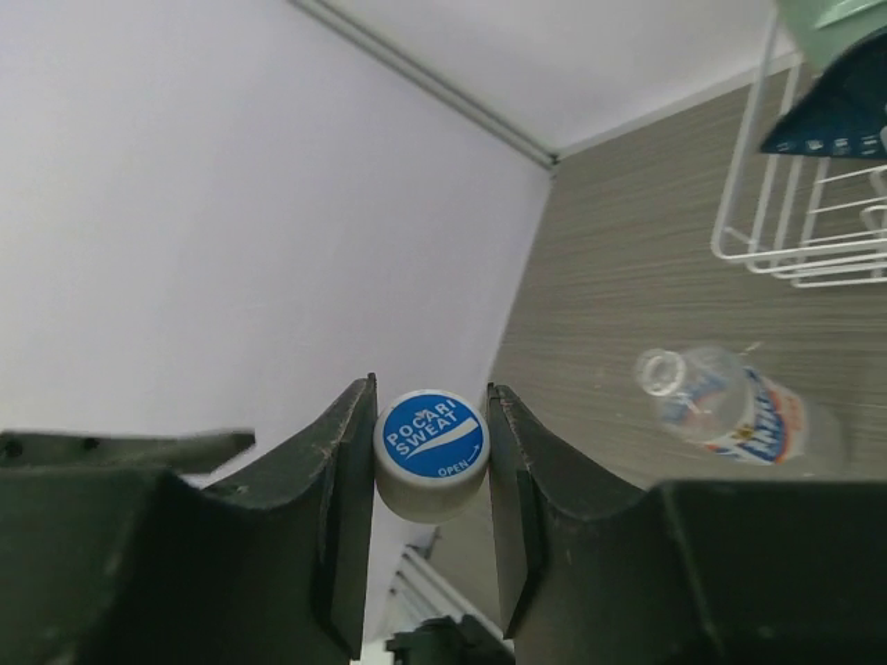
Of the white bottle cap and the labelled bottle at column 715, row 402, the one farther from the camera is the labelled bottle.
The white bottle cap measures 1.0 inches across.
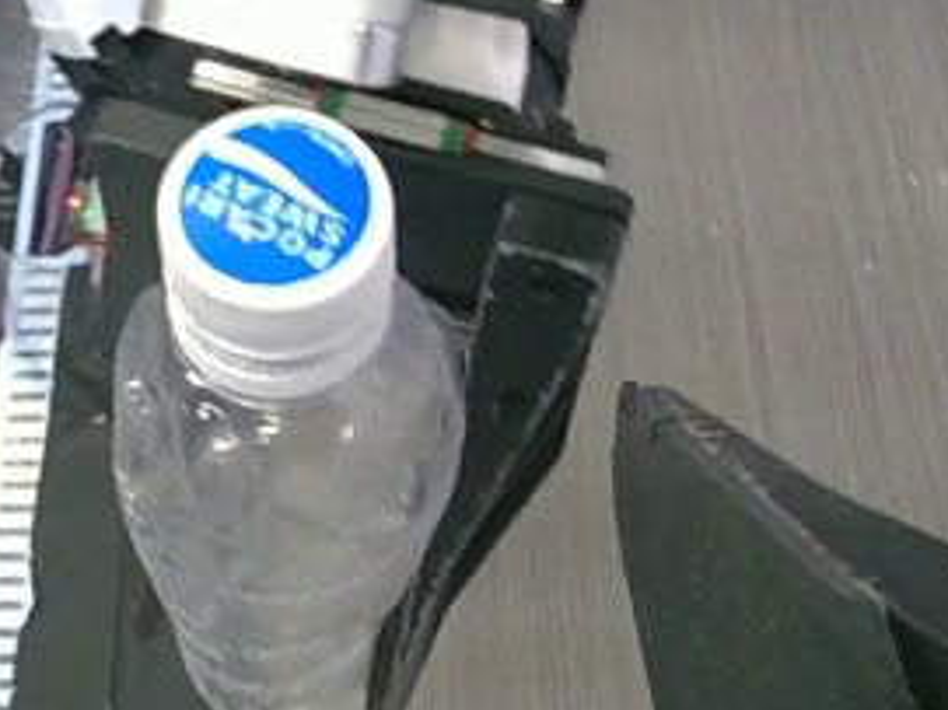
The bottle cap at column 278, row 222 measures 1.1 inches across.
